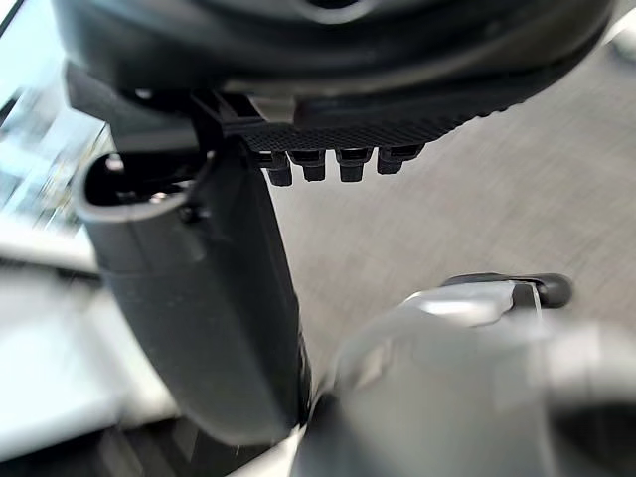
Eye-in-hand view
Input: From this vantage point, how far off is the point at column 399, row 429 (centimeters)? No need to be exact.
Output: 14cm.
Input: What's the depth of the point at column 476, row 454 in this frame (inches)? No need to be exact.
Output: Estimated at 6in.
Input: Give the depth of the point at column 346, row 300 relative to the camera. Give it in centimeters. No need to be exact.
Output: Close to 66cm.
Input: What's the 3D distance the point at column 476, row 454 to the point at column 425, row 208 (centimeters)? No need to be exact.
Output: Just about 53cm.
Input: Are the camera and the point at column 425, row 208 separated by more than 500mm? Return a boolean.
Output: True
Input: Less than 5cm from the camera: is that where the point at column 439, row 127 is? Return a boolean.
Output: False
